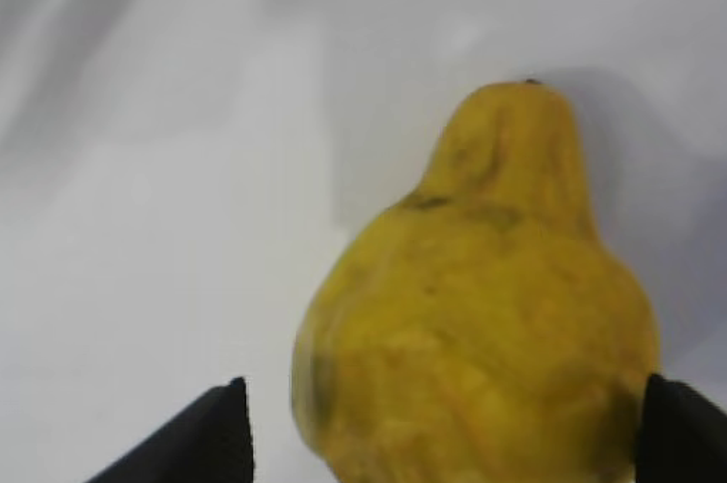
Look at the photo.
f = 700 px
the fruit at pixel <475, 337> up/down from approach axis (gripper frame): 2.2 cm up.
lateral gap to the fruit at pixel <475, 337>: 0.5 cm right.
